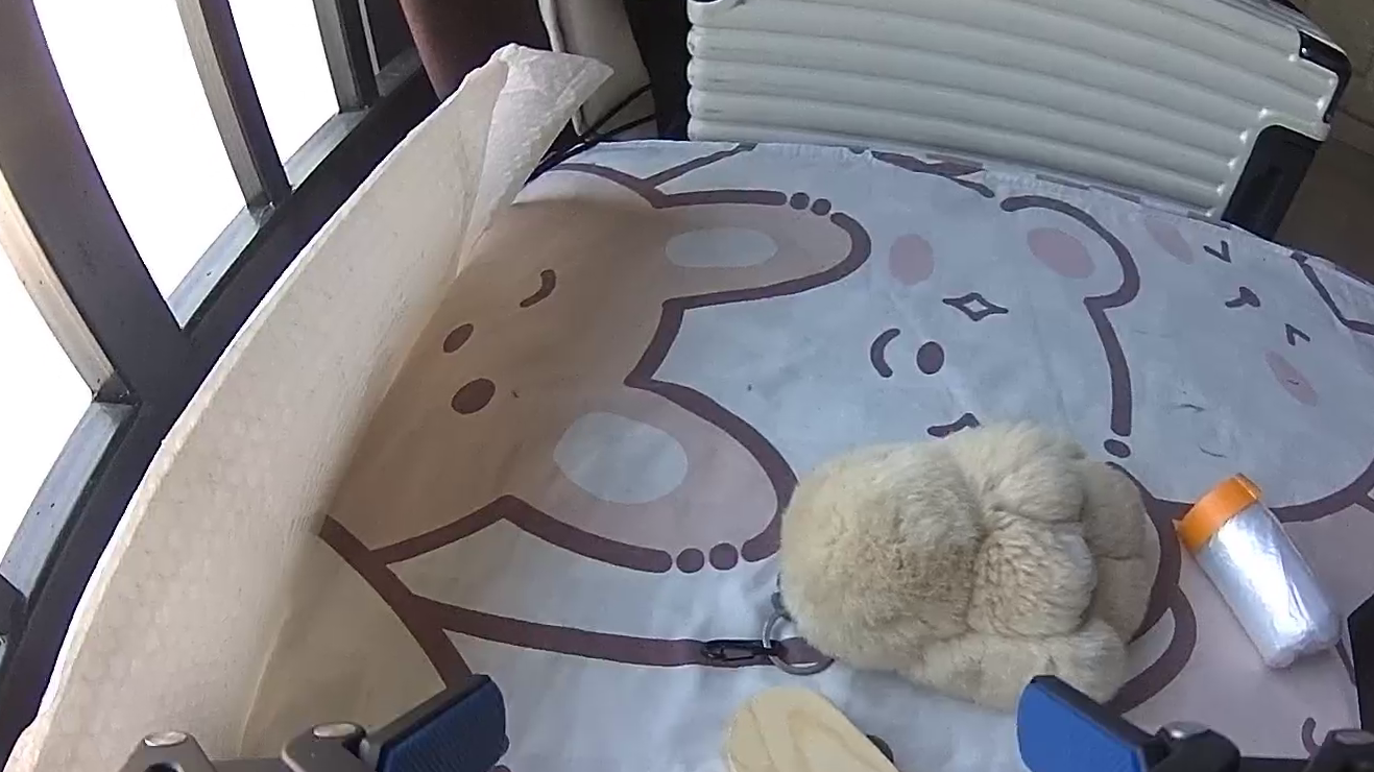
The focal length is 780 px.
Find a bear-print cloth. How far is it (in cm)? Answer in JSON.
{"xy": [568, 486], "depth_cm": 35.1}
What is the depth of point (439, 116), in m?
0.309
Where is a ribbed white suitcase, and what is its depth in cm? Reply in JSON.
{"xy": [852, 10], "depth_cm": 43.4}
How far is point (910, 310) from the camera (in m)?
0.422
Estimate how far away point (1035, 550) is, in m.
0.256
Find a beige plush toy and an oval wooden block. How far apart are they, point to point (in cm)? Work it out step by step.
Beige plush toy: pixel (973, 561), depth ≈ 25.8 cm
Oval wooden block: pixel (805, 769), depth ≈ 25.5 cm
Offset in the image plane ≈ 9.1 cm
Depth offset = 25.8 - 25.5 = 0.3 cm
Total distance = sqrt(offset in the image plane^2 + depth offset^2) = sqrt(9.1^2 + 0.3^2) = 9.1 cm
